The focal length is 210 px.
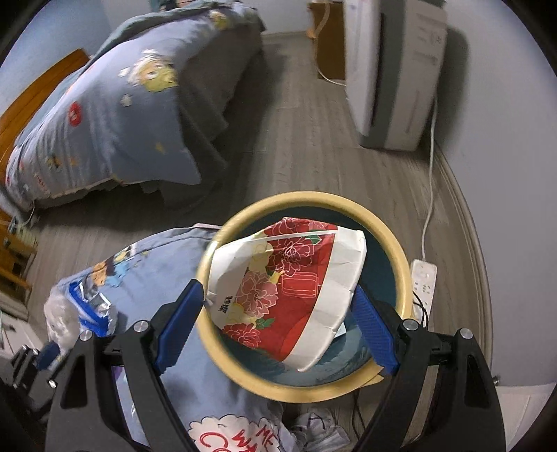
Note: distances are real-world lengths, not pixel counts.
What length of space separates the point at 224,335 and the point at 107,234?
0.76 metres

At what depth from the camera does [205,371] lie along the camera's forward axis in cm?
21.3

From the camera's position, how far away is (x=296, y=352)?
110 mm

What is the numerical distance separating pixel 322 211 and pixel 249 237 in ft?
0.65

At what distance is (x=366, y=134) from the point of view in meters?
0.64

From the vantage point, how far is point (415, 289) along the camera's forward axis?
1.341 feet

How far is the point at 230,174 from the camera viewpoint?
70.0 centimetres

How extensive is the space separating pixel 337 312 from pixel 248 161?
68.7cm

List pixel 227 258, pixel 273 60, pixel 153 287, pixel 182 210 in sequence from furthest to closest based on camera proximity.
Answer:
pixel 273 60, pixel 182 210, pixel 153 287, pixel 227 258

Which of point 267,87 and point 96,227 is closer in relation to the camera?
point 96,227

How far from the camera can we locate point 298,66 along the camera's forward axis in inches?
46.10

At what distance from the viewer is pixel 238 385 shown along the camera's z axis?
0.720 ft

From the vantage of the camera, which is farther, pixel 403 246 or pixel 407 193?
pixel 407 193

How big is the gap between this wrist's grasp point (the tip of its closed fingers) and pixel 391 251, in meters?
0.17

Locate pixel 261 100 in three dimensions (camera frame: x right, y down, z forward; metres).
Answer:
(-0.069, -0.638, 0.938)

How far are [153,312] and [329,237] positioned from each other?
28.2 cm

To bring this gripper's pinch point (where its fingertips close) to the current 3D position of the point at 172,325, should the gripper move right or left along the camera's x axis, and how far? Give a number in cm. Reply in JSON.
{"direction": "left", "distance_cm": 4.3}

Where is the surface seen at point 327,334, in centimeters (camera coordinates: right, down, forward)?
(2.9, 5.9, 10.6)

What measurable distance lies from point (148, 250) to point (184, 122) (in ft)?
1.11

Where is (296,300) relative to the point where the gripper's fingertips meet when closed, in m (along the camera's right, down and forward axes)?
(0.010, 0.003, -0.018)

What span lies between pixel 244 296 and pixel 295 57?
1.83 m

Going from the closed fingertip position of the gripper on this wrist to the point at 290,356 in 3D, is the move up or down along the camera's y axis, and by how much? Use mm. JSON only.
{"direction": "down", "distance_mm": 41}

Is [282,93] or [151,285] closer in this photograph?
[151,285]

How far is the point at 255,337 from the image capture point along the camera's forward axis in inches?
4.59

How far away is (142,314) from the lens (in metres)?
0.26

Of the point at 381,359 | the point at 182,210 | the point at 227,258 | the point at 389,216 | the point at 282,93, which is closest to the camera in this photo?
the point at 381,359

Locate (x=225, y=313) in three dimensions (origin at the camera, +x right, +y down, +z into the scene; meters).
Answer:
(-0.029, 0.050, 0.116)
